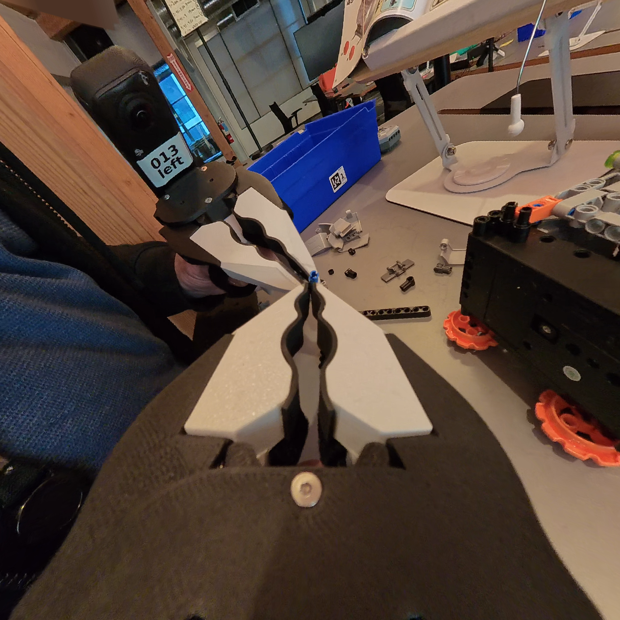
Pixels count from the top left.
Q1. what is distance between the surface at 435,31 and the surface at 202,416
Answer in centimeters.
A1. 35.3 centimeters

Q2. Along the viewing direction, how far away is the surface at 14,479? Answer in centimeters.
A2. 12.7 centimeters

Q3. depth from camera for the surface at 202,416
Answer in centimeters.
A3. 6.7 centimeters

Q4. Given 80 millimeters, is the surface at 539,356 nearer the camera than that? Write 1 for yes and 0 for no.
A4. 0

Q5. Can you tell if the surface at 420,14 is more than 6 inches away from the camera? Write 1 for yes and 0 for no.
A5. 1

